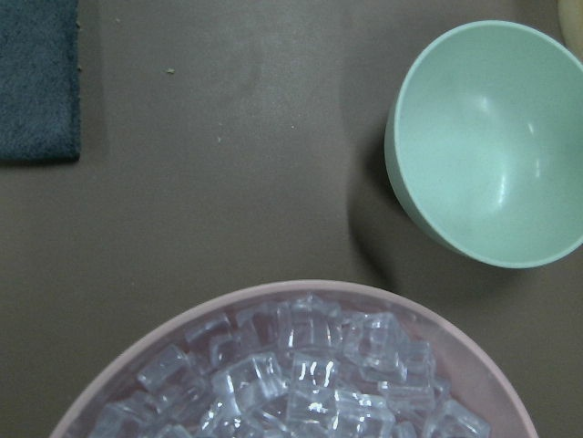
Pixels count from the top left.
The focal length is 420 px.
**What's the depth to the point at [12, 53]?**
230 mm.

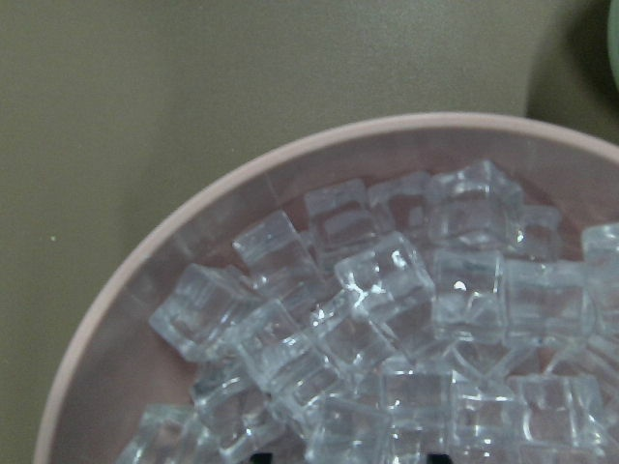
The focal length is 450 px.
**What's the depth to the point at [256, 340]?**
147 mm.

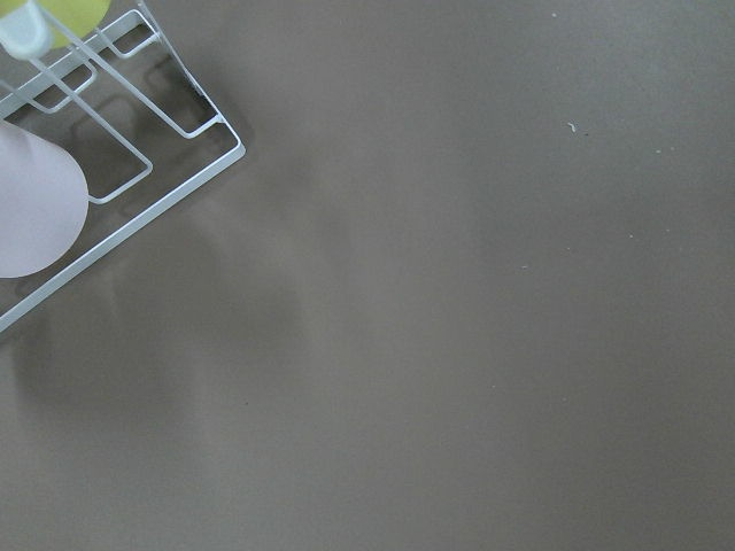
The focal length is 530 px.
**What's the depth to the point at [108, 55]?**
378 mm.

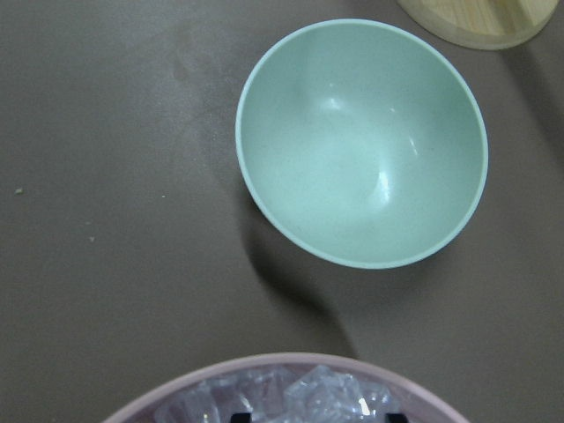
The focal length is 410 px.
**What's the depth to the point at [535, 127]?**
294 mm.

